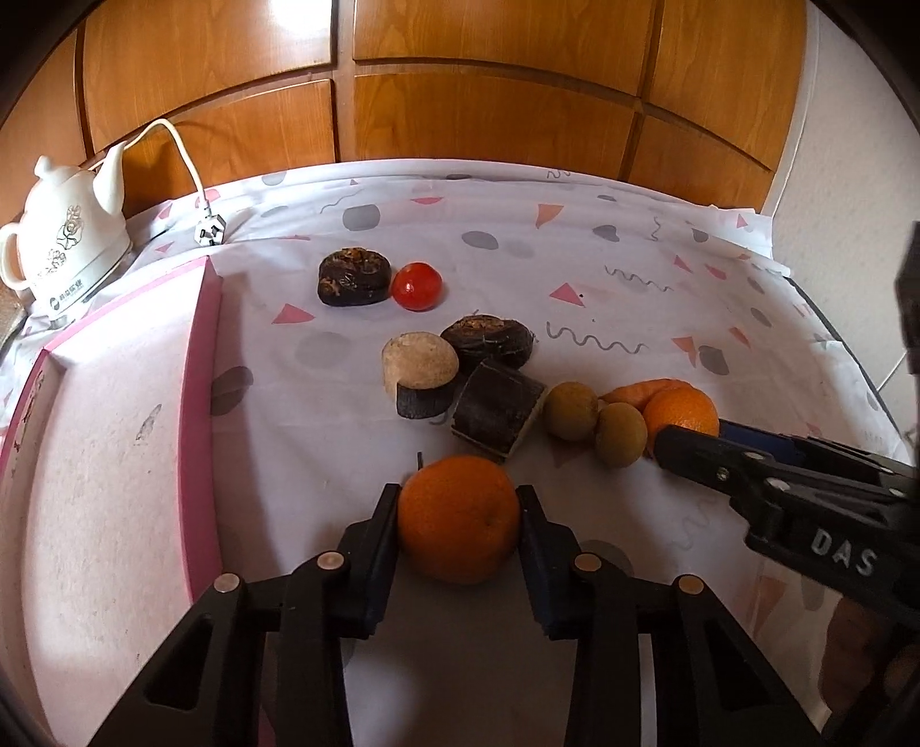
> If the robot was trying to centre the plug, did its aim overshoot to the left?
A) yes B) no
B
> Which side of the orange at 459,518, left or right in the camera view, faces away from the plug?
A) left B) right
B
> If the picture were mirrored top-to-bottom, would the plug then sit nearer the bottom edge than the orange at 459,518?
A) yes B) no
A
> Reading the picture downward from its upper edge, which comes last, the plug or the orange at 459,518?
A) the orange B) the plug
A
